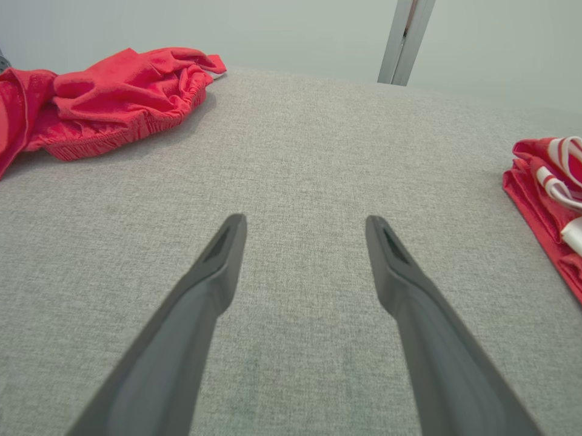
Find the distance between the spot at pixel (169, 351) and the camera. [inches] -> approximately 2.5 inches
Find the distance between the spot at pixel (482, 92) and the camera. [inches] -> approximately 28.1 inches
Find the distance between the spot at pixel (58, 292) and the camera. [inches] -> approximately 6.5 inches
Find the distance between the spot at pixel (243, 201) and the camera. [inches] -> approximately 8.5 inches
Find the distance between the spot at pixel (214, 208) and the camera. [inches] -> approximately 8.3 inches
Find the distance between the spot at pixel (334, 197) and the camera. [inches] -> approximately 8.8 inches
